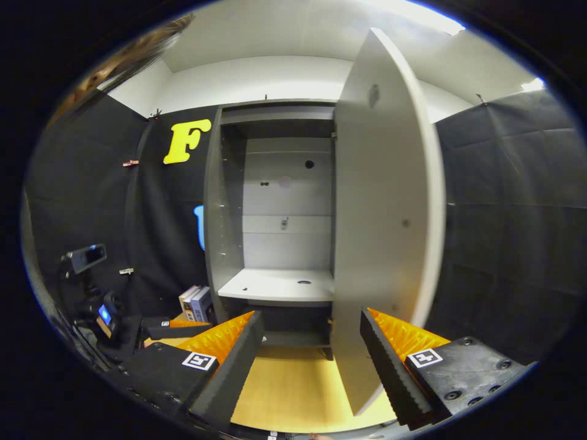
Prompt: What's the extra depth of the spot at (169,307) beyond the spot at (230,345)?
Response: 81.3 cm

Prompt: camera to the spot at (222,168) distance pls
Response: 54.9 cm

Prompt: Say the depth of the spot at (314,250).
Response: 75.1 cm

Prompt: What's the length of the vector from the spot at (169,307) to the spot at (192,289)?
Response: 54.0 cm

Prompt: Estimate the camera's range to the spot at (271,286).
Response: 55.1 cm

